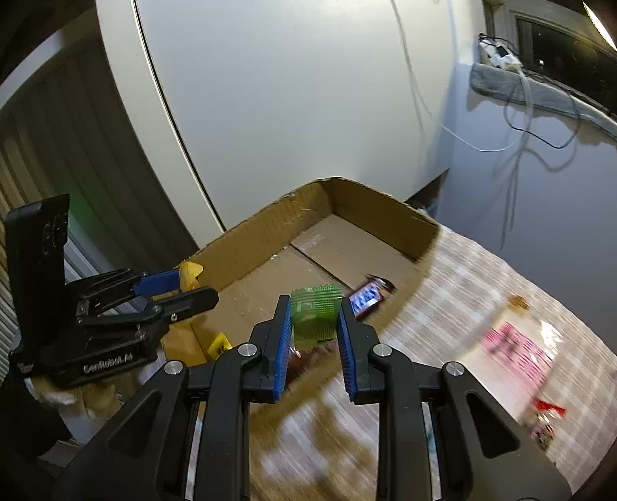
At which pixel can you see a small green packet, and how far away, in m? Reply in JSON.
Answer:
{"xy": [316, 313], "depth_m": 0.112}

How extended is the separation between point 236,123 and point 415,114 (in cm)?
36.1

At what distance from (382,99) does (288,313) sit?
0.381 m

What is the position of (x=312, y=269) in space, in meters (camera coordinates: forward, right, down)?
(0.273, 0.004, 0.022)

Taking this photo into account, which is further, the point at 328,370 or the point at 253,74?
the point at 253,74

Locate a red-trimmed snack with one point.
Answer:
(548, 407)

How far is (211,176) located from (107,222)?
0.740 ft

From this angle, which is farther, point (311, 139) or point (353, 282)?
point (311, 139)

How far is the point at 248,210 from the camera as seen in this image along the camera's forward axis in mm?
309

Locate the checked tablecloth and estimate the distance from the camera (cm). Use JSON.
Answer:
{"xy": [448, 293], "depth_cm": 21.9}

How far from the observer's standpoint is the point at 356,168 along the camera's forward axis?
387 millimetres

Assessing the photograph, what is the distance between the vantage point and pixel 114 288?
0.148 meters

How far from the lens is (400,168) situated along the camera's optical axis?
0.461 meters

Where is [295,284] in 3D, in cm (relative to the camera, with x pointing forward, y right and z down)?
(26.3, -1.4, 3.8)

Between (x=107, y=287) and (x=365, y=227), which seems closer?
(x=107, y=287)

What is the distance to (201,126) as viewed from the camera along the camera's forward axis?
0.701 ft

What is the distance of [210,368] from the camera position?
72mm

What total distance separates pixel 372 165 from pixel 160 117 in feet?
1.134

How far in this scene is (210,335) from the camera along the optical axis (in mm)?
232

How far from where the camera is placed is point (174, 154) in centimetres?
20.7
